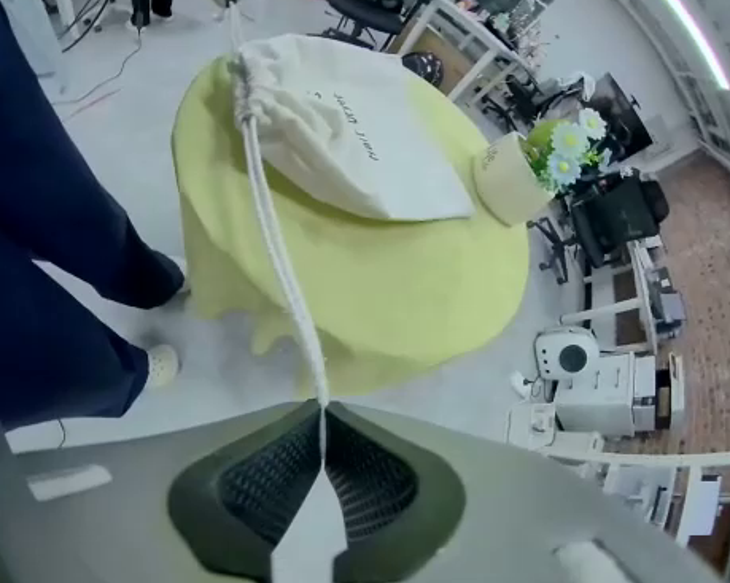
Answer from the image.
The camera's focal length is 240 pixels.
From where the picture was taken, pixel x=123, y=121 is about 59.7 centimetres away.
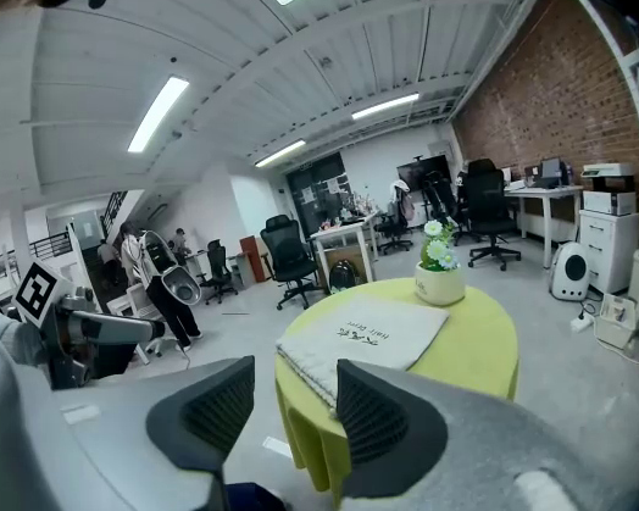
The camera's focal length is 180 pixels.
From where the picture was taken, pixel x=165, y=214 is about 421.2 centimetres away.
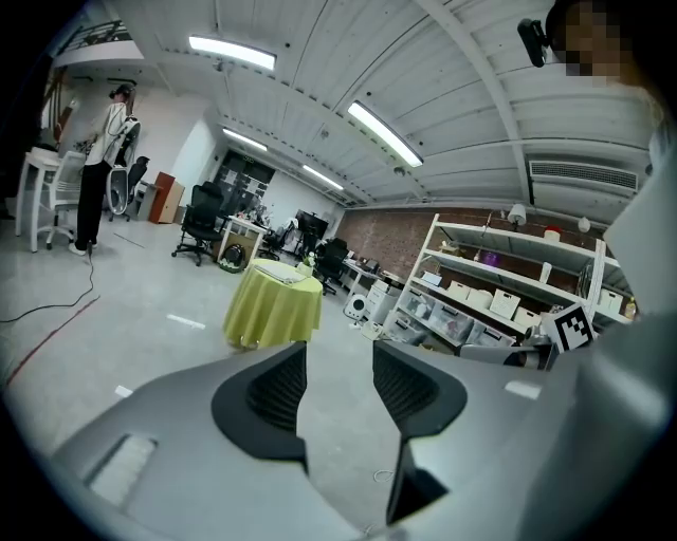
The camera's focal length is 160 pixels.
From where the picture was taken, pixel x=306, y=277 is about 113.2 centimetres away.
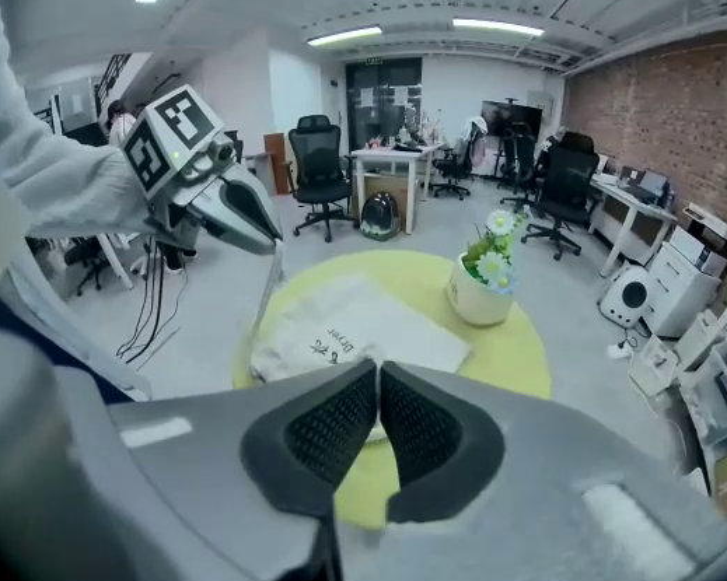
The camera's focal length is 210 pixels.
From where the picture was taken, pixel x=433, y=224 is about 213.5 centimetres away.
